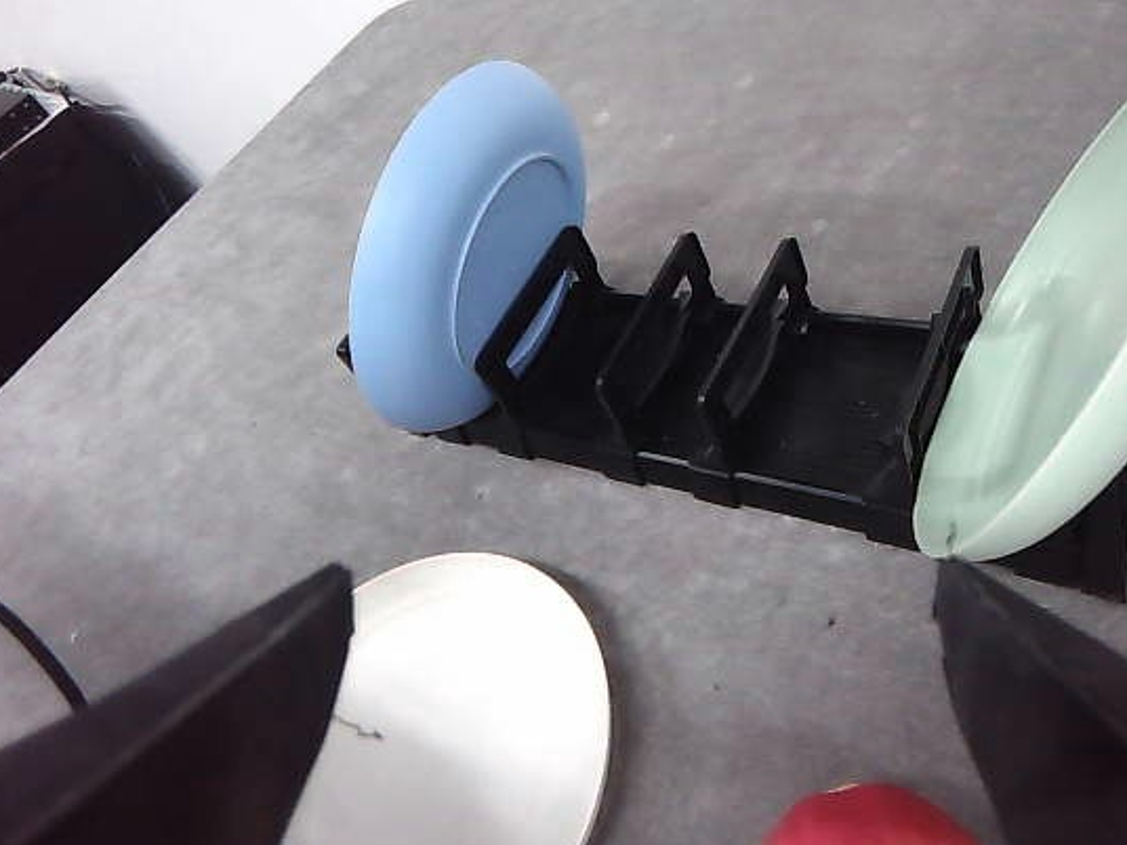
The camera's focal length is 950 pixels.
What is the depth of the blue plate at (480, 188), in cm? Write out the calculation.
Physical size ≈ 18.3 cm
Opposite edges: (375, 409), (542, 79)
Size in the image = √((542 - 375)² + (409 - 79)²) = 370 px
Depth = focal length · physical size / size in the image = 950 · 18.3 / 370 = 47.0 cm
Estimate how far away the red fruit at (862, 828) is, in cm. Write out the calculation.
Physical size ≈ 5.7 cm
Opposite edges: (774, 828), (959, 828)
Size in the image = 959 - 774 = 185 px
Depth = focal length · physical size / size in the image = 950 · 5.7 / 185 = 29.3 cm
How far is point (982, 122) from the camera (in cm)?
56.9
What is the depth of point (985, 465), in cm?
39.2
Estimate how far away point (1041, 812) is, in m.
0.10
